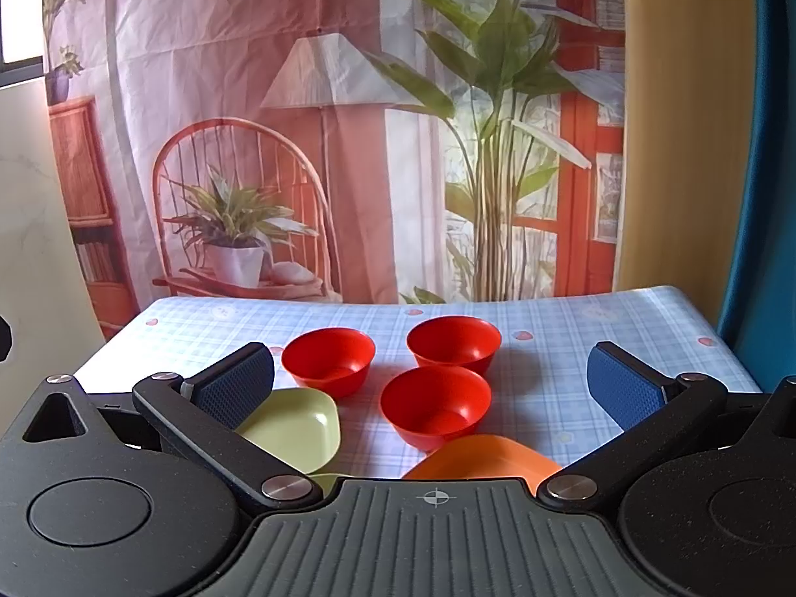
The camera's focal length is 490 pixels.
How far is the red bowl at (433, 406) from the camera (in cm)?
53.8
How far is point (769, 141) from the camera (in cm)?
66.9
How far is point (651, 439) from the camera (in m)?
0.068
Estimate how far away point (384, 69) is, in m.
0.763
